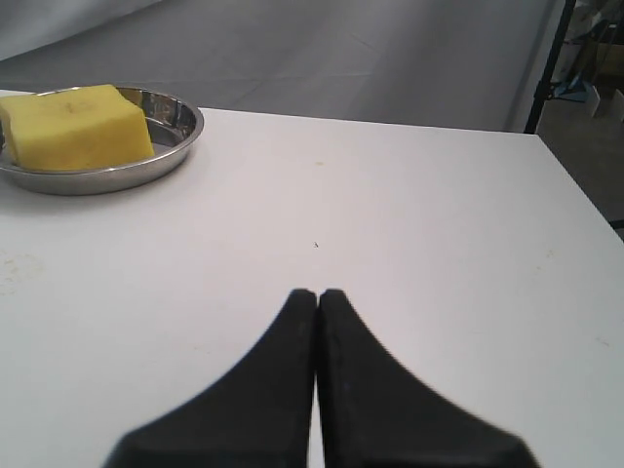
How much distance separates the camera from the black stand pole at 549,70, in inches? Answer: about 45.0 inches
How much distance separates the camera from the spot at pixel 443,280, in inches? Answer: about 15.8 inches
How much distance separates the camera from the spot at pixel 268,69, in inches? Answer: about 44.9 inches
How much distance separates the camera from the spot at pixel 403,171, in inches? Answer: about 22.0 inches
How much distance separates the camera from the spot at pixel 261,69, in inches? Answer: about 44.9 inches
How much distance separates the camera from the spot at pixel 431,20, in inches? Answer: about 43.1 inches
